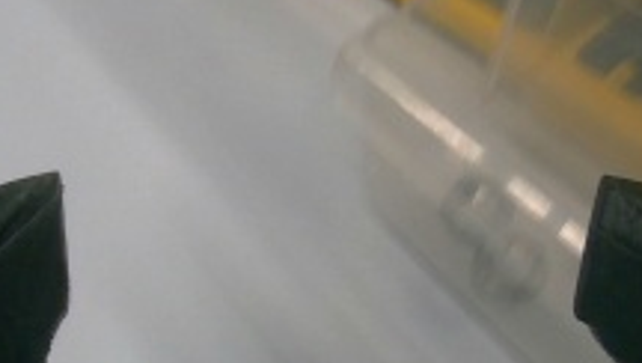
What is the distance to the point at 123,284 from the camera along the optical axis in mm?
238

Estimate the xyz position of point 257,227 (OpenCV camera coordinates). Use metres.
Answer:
(-0.026, 0.018, 0.254)

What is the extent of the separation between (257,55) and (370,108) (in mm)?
146

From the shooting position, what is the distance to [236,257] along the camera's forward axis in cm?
24.6

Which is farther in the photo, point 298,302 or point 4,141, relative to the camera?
point 4,141

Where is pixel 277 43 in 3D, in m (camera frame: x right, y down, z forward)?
(-0.022, -0.067, 0.312)

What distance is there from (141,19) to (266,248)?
14.7 centimetres

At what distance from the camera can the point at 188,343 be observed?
22.6 cm

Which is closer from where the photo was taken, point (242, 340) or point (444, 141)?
point (444, 141)

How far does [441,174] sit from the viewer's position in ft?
0.55

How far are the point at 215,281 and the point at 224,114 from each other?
81mm

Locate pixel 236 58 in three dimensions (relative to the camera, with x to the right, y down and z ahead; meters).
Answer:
(-0.041, -0.059, 0.306)

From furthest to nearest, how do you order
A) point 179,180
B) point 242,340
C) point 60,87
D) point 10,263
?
point 60,87 > point 179,180 > point 242,340 > point 10,263

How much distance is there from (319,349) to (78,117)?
0.495 ft

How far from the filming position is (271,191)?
26.3cm

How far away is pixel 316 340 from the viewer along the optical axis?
0.23m

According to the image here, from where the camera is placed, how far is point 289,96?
0.960ft

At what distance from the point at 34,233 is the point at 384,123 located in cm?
11.1

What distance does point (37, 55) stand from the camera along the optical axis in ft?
1.00

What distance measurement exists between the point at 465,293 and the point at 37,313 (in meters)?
0.18

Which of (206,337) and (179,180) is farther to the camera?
(179,180)

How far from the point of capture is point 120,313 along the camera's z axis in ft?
0.76

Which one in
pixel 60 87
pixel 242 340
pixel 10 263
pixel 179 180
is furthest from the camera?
pixel 60 87
